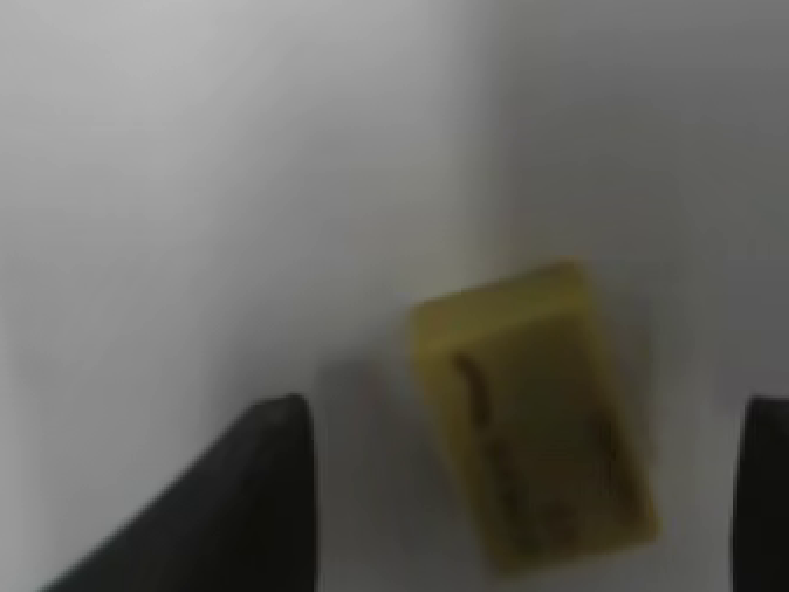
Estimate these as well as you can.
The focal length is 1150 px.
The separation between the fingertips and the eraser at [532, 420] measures 0.5in.
